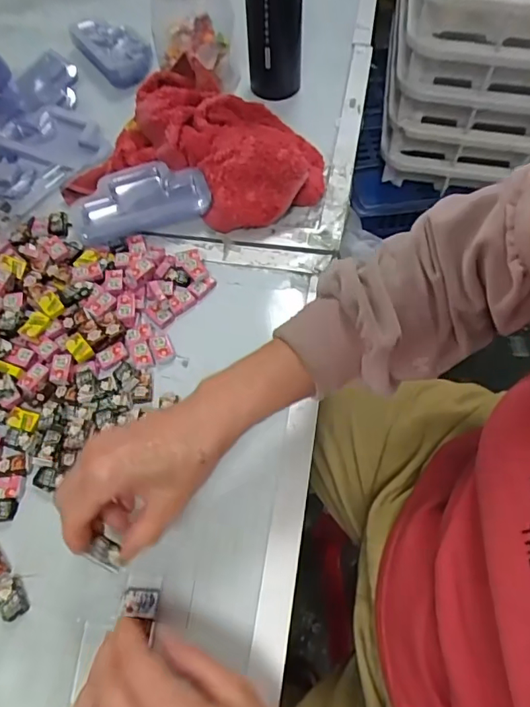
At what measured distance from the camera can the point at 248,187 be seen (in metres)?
0.509

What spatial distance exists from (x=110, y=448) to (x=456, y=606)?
0.736 ft

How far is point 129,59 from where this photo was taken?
64.4 cm

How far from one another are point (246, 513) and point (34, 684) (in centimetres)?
18.3

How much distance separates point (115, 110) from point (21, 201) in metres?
0.207

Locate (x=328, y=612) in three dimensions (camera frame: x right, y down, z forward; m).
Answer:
(0.098, 0.402, 0.791)

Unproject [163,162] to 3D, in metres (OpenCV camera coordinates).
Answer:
(-0.107, -0.201, 0.537)

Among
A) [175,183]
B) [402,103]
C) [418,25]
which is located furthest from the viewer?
[402,103]

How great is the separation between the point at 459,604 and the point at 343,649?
1.722ft

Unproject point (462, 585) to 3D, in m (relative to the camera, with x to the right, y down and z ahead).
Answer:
(0.113, 0.133, 0.292)

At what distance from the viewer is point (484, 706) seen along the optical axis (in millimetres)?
266

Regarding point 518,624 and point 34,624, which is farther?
point 34,624

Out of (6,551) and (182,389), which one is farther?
(182,389)

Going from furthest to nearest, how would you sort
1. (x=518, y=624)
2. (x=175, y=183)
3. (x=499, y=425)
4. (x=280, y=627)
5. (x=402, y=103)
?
(x=402, y=103), (x=175, y=183), (x=280, y=627), (x=499, y=425), (x=518, y=624)

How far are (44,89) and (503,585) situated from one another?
0.680m

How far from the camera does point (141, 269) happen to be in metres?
0.483

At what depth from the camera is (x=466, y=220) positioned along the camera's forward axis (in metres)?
0.316

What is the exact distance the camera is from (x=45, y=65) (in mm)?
630

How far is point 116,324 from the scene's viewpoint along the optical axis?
18.35 inches

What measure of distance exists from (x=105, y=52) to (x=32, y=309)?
0.392 m

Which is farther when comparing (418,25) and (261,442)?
(418,25)

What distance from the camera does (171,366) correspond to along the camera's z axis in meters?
0.462

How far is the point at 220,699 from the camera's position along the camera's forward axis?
0.285 meters
